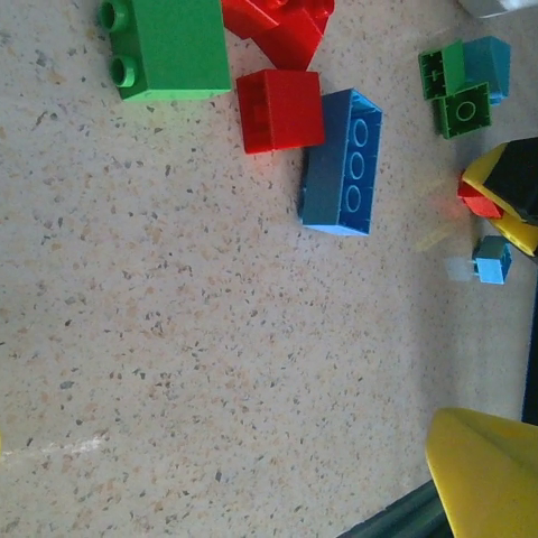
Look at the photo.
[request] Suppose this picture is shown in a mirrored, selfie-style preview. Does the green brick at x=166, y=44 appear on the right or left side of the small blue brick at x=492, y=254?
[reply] right
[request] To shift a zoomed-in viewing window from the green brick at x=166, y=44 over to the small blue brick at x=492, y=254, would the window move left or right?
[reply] right
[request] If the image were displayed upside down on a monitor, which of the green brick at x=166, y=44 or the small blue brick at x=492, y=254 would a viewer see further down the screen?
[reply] the green brick
